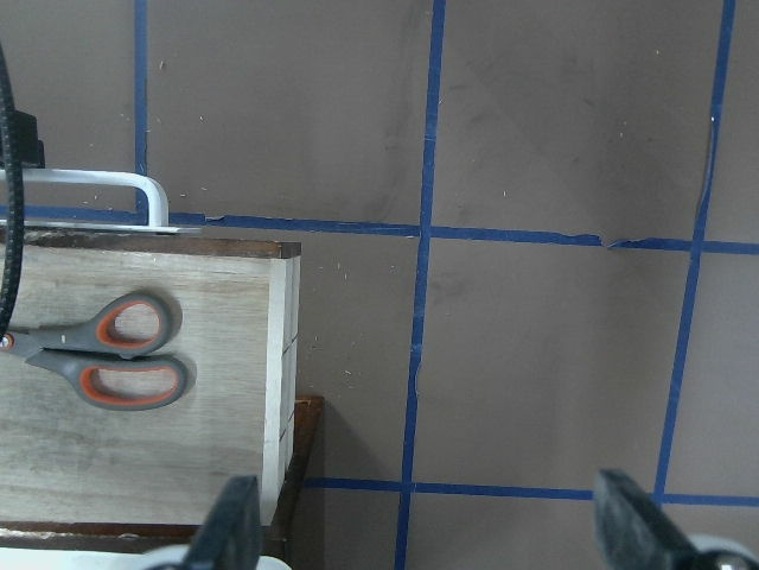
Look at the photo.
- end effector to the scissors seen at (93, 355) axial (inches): 7.7
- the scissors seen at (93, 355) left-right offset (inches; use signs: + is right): -8.0
